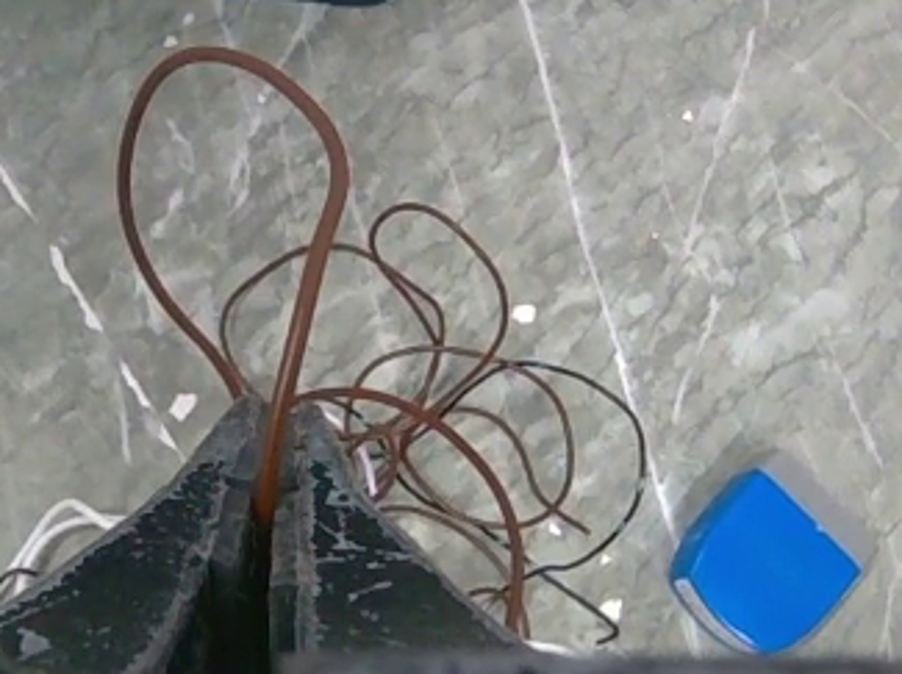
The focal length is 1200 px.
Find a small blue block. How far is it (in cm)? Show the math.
Location: (775, 550)
Opposite edges: (708, 508), (829, 613)
Apparent span = sqrt((829 - 708)^2 + (613 - 508)^2) = 160 px
True span ≈ 4.6 cm
Depth = focal length * true span / apparent span = 1200 * 4.6 / 160 = 34.5 cm
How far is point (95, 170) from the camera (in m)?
0.377
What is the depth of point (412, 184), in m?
0.392
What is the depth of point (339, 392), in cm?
36.1
